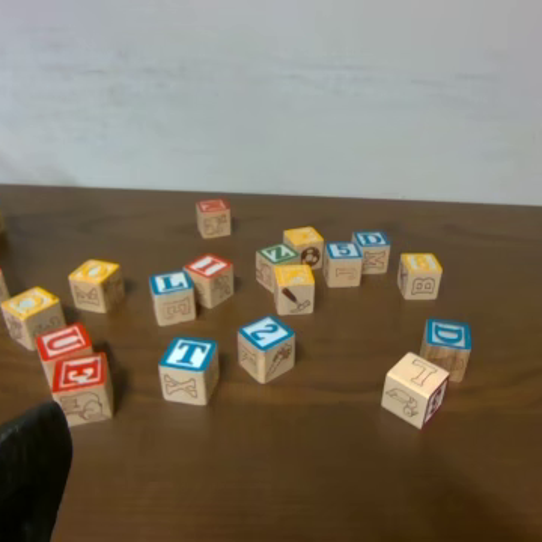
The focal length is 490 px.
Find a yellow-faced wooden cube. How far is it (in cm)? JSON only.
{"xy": [32, 309], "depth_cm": 34.6}
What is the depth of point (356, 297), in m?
0.434
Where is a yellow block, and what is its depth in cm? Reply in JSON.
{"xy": [292, 276], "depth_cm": 40.1}
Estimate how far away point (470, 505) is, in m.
0.268
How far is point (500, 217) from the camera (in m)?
0.599
